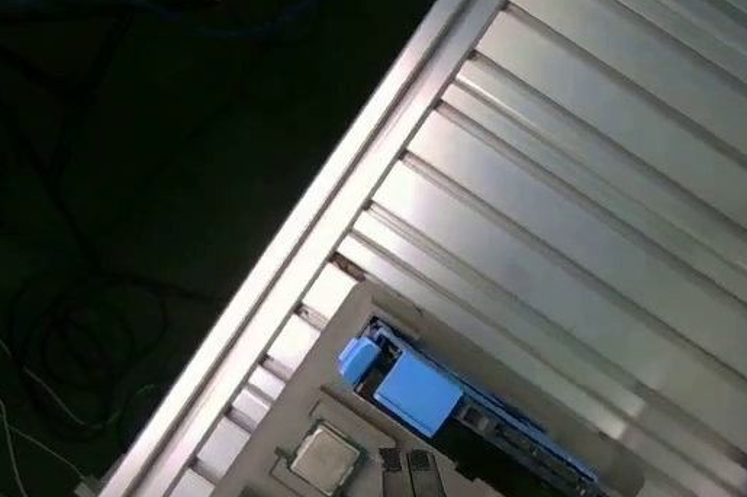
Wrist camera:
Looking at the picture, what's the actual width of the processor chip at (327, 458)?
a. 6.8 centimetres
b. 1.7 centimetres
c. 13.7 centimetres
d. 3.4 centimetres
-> d
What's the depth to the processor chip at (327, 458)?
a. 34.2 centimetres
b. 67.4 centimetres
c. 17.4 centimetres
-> a
